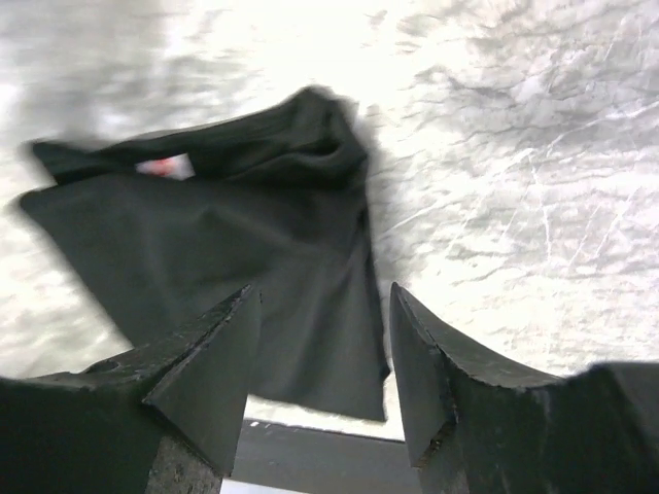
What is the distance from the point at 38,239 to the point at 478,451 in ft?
1.168

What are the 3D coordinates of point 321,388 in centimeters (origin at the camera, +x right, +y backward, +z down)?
(-1.1, -28.2, 10.0)

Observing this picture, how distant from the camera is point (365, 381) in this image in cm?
27.3

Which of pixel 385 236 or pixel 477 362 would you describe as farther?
pixel 385 236

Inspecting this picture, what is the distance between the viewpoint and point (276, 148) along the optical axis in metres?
0.221

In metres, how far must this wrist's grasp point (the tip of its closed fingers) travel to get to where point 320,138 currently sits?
0.093

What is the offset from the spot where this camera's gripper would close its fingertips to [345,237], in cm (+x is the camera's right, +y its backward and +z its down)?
(0.9, -7.0, -2.3)

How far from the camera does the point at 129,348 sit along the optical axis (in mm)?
315

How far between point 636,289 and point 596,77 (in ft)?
0.408

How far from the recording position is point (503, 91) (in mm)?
185

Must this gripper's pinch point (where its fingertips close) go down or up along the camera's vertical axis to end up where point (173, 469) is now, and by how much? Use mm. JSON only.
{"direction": "down", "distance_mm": 24}

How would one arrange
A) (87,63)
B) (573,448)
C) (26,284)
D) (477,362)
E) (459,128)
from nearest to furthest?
(573,448)
(477,362)
(459,128)
(87,63)
(26,284)

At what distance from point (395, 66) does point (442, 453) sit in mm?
168

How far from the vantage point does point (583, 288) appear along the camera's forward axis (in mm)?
233

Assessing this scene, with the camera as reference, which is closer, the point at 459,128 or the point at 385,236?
the point at 459,128

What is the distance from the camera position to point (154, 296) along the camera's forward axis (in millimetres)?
279

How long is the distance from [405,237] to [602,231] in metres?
0.104

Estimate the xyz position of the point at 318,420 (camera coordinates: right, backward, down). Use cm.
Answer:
(-1.7, -36.4, 15.8)

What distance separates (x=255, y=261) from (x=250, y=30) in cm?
12.4

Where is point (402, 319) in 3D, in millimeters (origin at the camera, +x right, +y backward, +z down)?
(18, -117, 22)

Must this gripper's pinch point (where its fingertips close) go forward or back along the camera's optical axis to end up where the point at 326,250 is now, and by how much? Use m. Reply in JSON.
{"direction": "forward", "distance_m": 0.070}

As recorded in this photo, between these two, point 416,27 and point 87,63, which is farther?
point 87,63

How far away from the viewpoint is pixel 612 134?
7.28 inches

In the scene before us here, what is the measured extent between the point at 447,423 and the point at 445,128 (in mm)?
162

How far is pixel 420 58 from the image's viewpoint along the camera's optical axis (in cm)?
18.4

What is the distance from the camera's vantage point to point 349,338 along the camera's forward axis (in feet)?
0.848

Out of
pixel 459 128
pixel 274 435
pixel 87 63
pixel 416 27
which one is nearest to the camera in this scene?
pixel 416 27
